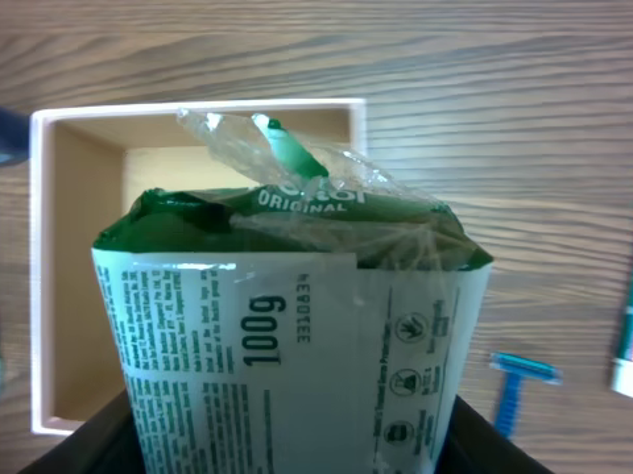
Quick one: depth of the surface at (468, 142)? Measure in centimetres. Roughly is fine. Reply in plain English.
The camera sees the surface at (468, 142) at a depth of 32 cm.
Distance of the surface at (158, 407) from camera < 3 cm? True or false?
false
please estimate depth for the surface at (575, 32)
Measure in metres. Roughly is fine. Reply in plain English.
Looking through the camera, the surface at (575, 32) is about 0.32 m away.
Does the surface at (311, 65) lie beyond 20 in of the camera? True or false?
false
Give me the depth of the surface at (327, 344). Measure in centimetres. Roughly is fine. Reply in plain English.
The surface at (327, 344) sits 6 cm from the camera.
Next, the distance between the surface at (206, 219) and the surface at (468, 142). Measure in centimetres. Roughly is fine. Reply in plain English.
The segment joining the surface at (206, 219) and the surface at (468, 142) has a length of 30 cm.
